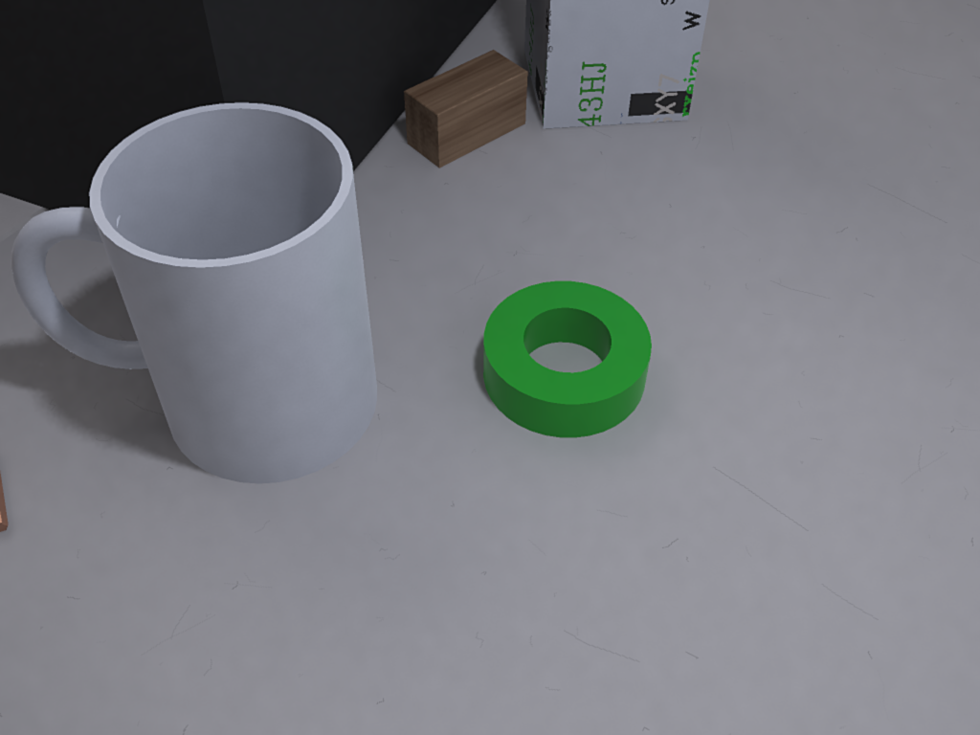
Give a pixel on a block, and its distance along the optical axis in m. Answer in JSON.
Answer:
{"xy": [465, 107], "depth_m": 0.460}

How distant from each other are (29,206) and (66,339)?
12.7cm

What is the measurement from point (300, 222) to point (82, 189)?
4.84 inches

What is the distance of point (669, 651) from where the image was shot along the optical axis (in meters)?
0.319

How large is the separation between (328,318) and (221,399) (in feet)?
0.142

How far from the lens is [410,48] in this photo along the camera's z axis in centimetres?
48.1

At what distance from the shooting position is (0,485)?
353 mm

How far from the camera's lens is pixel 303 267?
29.5cm

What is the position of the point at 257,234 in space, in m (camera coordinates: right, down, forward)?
(-0.082, -0.047, 0.369)

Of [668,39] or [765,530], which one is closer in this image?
[765,530]

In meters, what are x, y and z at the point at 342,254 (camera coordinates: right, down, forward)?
(-0.044, -0.034, 0.309)

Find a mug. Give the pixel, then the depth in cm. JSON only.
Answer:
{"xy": [236, 324], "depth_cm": 29.9}

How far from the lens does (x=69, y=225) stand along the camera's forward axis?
31.4 centimetres

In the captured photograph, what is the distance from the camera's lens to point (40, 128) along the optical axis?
410mm

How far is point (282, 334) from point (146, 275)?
4.2 cm

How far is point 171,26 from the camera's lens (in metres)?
0.342

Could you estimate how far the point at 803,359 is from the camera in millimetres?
398

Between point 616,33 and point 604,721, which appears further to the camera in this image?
point 616,33

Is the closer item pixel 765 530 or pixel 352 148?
pixel 765 530
